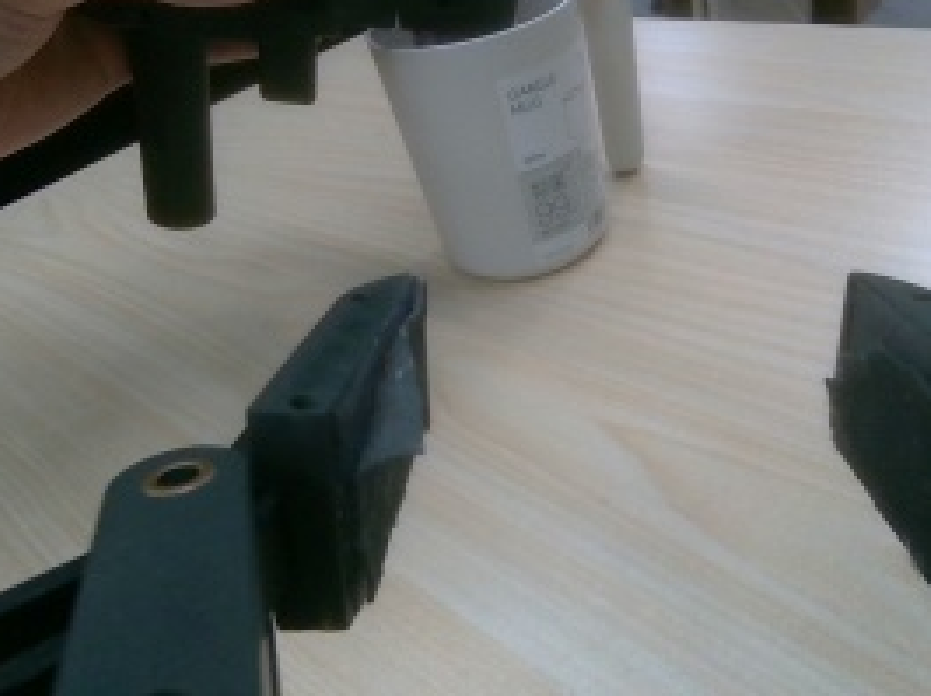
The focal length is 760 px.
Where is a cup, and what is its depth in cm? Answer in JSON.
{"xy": [495, 103], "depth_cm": 25.0}
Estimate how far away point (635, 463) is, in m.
0.214
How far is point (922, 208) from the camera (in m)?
0.288
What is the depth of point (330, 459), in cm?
6.8
